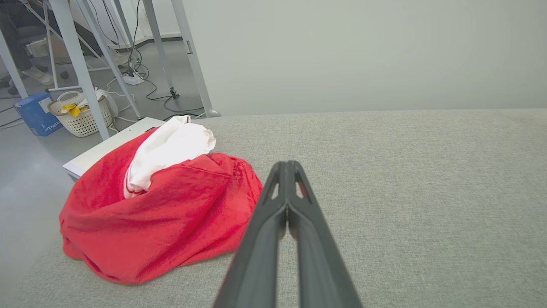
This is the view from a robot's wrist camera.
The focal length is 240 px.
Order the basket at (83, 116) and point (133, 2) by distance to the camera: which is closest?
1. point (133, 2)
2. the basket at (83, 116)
2

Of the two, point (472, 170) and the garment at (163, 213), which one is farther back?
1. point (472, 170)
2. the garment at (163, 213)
1

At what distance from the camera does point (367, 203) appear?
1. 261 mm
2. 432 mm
1

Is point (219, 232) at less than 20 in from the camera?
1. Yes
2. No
1

